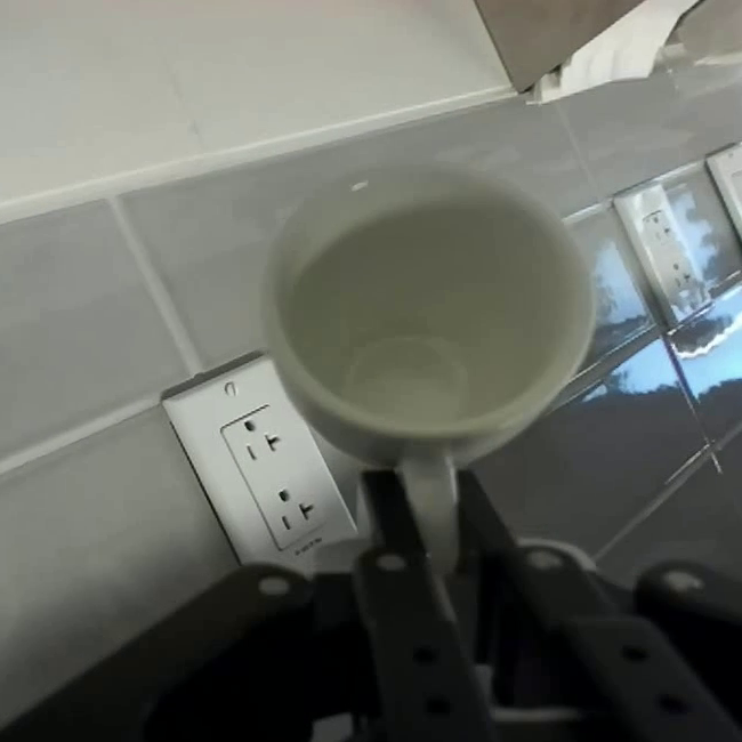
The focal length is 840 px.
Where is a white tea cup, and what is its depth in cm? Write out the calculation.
Position in the image: (416, 438)
Opposite edges: (264, 328), (594, 301)
Span in the image = √((594 − 264)² + (328 − 301)²) = 331 px
Physical span ≈ 6.2 cm
Depth = focal length × physical span ÷ span in the image = 840 × 6.2 ÷ 331 = 15.7 cm
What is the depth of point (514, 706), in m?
0.127
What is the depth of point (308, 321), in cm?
18.1
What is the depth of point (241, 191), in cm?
47.0
